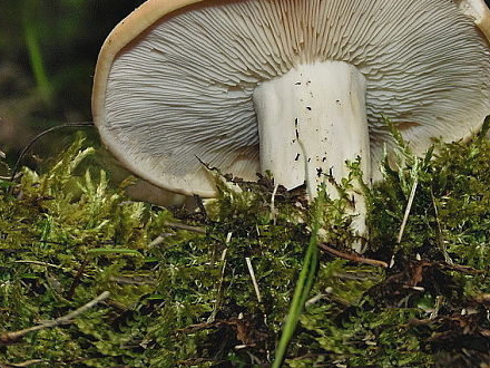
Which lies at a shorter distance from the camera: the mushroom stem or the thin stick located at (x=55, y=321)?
thin stick
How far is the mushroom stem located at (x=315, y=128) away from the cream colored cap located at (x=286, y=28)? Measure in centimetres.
2.3
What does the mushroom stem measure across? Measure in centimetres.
2.4
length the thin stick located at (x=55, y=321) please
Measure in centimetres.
2.0
